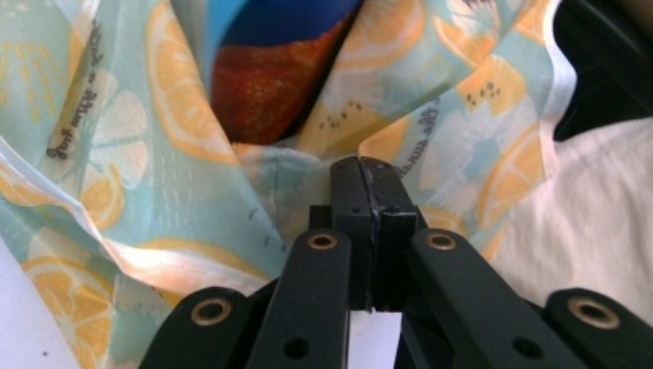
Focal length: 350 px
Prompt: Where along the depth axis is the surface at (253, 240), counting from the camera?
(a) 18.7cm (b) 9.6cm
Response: (b)

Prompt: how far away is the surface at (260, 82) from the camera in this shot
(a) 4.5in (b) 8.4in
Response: (a)

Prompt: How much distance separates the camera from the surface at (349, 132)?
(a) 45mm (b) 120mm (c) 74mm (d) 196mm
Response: (b)

